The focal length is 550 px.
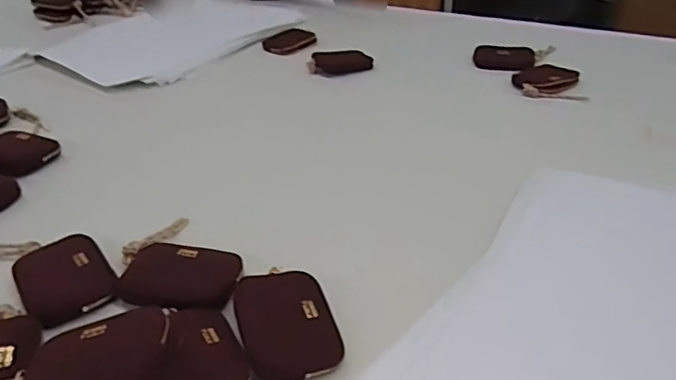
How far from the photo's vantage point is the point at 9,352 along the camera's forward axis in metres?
0.46

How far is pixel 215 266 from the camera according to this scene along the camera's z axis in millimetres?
563

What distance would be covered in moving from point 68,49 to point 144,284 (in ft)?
2.87

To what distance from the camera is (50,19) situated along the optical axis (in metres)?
1.33

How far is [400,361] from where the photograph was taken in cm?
46.6

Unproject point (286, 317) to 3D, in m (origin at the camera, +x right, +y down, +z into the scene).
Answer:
(-0.046, 0.112, 0.482)

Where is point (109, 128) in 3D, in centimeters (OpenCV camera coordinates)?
(-37.0, -10.1, 89.2)

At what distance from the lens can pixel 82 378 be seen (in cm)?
42.8

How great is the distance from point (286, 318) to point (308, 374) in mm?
52

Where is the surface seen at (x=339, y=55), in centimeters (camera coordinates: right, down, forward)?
(0.3, -25.9, 105.7)

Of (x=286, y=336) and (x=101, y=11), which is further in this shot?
(x=101, y=11)

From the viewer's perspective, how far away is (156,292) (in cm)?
54.5

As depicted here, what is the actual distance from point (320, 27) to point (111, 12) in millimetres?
564

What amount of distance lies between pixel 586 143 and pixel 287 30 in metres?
0.68

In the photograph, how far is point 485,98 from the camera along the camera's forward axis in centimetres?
94.7

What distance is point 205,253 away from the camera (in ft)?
1.87

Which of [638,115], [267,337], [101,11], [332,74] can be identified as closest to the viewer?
[267,337]

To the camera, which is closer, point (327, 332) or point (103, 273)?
point (327, 332)

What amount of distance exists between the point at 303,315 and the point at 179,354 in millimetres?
111

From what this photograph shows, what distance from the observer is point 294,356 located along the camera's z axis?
1.505 feet

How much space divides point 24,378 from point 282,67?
0.74 metres

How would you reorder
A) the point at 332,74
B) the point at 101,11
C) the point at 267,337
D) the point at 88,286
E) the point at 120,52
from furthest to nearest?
1. the point at 101,11
2. the point at 120,52
3. the point at 332,74
4. the point at 88,286
5. the point at 267,337

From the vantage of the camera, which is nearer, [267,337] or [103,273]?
[267,337]
